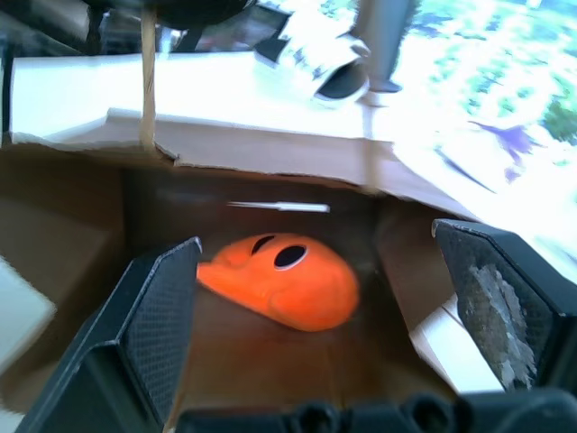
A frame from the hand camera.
Relative to the camera, the point at x=505, y=299 sits at a depth of 7.1 cm.
The point at x=529, y=317 appears at a camera distance of 6.4 cm.
The segment joining the point at x=352, y=395 and the point at x=529, y=317 has a length of 13.3 cm.
Of the point at x=173, y=369 and the point at x=249, y=273, the one with the larger depth is the point at x=249, y=273.
The point at x=352, y=395 appears at a camera distance of 17.7 cm.
The distance between the camera and the point at x=73, y=32 comes out to 11.8 cm.
